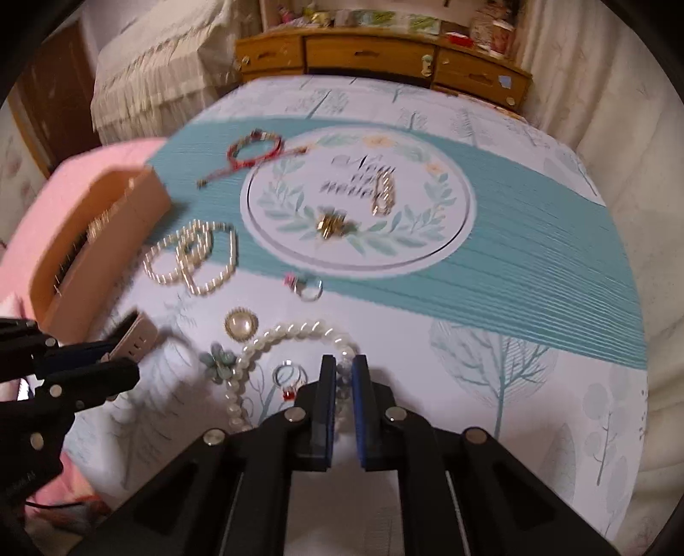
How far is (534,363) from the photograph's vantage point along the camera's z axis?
132 millimetres

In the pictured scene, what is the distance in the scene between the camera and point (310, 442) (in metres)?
0.07

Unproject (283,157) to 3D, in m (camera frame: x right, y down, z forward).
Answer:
(-0.059, -0.135, 0.228)

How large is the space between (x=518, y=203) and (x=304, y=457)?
263 mm

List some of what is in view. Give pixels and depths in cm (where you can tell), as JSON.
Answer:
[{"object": "red-stone ring", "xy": [288, 378]}, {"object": "white pearl bracelet", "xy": [295, 329]}, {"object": "oval pearl brooch", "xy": [241, 324], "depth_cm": 14.9}, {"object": "wooden dresser", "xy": [384, 56]}, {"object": "flower charm", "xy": [220, 362], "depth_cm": 13.8}]

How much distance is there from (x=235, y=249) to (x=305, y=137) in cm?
16.1

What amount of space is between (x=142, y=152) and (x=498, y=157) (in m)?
0.87

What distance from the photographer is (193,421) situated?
0.12 m

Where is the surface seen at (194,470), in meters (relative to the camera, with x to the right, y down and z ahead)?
(-0.041, 0.049, 0.052)

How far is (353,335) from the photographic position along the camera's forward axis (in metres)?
0.15

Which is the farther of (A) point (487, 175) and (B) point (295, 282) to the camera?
(A) point (487, 175)

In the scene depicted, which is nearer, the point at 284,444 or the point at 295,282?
the point at 284,444

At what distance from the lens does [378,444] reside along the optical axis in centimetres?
7.1

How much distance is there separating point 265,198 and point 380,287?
0.399 feet

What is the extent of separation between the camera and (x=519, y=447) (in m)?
0.11

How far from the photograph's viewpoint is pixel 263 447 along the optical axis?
62mm

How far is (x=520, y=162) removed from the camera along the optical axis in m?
0.24
